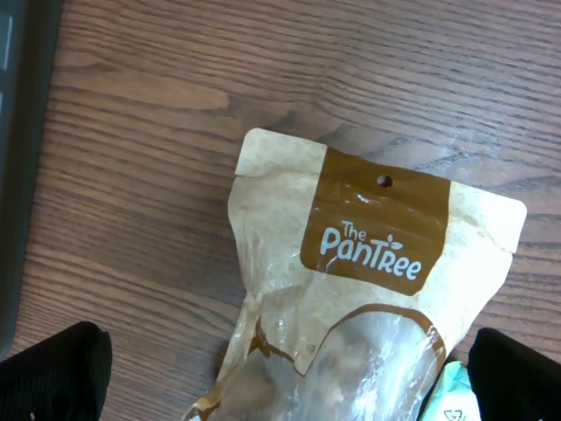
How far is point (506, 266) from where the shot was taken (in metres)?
0.20

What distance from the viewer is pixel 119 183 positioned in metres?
0.24

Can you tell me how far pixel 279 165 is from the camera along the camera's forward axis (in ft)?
0.65

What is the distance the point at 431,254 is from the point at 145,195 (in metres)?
0.17

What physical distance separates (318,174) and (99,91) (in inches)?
5.70

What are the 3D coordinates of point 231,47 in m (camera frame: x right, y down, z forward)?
(-0.028, -0.093, 0.216)

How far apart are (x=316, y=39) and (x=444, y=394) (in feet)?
0.68

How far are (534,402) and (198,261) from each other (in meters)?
0.19

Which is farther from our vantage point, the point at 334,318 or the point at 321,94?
the point at 321,94

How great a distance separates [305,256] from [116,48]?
6.60 inches

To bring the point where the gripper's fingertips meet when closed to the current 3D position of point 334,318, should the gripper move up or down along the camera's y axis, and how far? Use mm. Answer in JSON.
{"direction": "down", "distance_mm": 19}

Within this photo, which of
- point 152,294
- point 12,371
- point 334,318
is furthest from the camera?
point 152,294

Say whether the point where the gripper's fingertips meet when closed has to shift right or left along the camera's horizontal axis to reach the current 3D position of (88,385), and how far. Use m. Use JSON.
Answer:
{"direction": "left", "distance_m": 0.047}

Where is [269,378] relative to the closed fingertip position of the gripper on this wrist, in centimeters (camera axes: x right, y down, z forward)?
(-0.6, 5.1, 9.5)

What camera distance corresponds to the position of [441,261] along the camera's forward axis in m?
0.19

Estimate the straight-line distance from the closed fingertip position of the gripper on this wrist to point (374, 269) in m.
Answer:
0.10

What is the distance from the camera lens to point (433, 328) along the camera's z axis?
0.20m

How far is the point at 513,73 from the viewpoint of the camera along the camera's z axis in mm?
196

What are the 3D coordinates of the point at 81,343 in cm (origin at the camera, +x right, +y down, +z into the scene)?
(-4.6, 3.1, 8.7)

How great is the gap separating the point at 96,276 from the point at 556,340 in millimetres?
278

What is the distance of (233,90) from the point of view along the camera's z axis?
219 millimetres

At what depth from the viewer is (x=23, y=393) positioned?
2.73 inches

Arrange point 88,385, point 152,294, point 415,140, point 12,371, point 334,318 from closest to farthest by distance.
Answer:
point 12,371, point 88,385, point 334,318, point 415,140, point 152,294

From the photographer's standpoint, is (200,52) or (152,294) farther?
(152,294)

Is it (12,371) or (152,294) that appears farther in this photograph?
(152,294)

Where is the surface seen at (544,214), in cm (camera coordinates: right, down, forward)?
(14.3, 0.2, 20.1)

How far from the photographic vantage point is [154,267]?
0.784 ft
